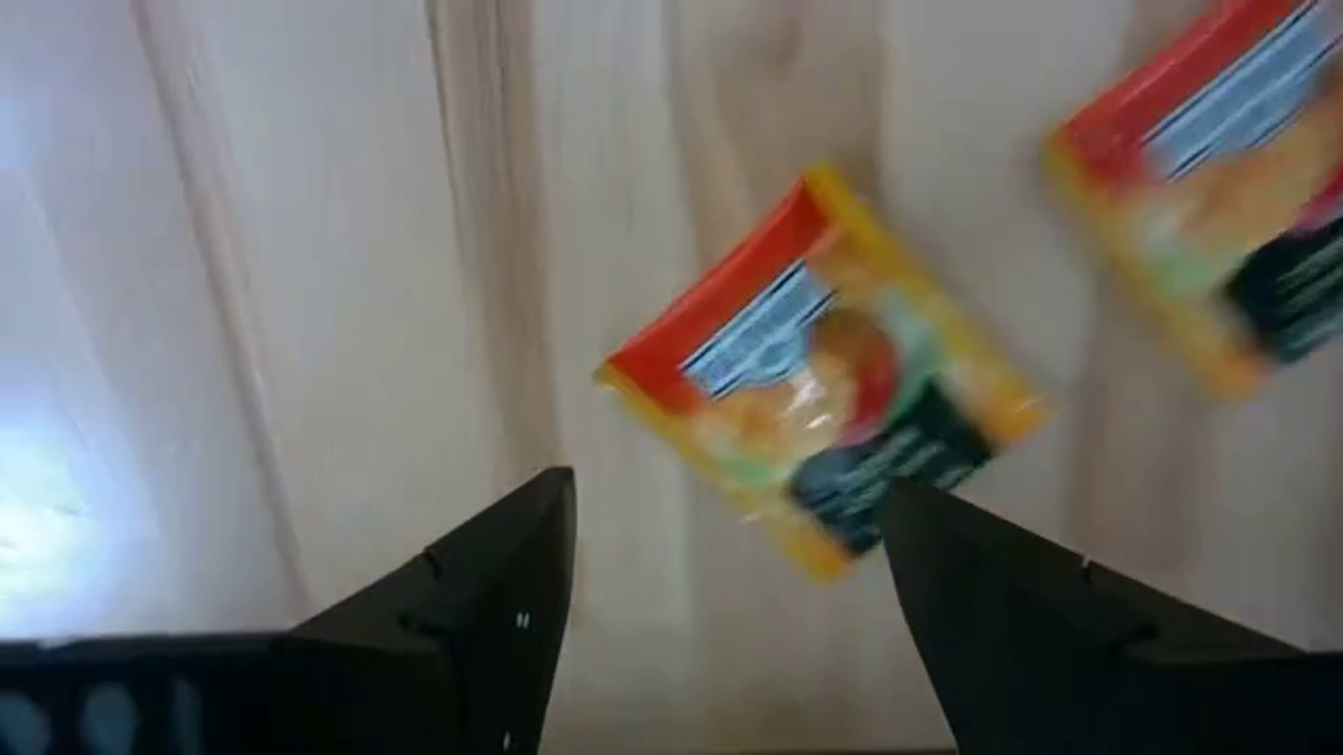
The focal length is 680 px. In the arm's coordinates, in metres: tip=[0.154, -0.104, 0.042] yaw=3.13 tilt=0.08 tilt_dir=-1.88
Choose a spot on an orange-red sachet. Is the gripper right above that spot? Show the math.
Orange-red sachet: at (823, 365)
Where the gripper would land: (719, 420)
Offset right in the picture ~ 0.022 m
Offset up in the picture ~ 0.012 m
Picture right, in the arm's axes = (cos(yaw), sin(yaw)) = (cos(3.13), sin(3.13)) = (-1.000, 0.012)
Picture up, in the arm's axes = (-sin(yaw), cos(yaw)) = (-0.012, -1.000)
Move = offset right * picture right + offset up * picture up = 0.022 * (-1.000, 0.012) + 0.012 * (-0.012, -1.000) = (-0.022, -0.012) m
New position = tip + move = (0.154, -0.104) + (-0.022, -0.012) = (0.132, -0.116) m
Length of the move = sqrt((-0.022)**2 + (-0.012)**2) = 0.025 m
Lined up (within 0.02 m)? 0.025 >= 0.02, so no
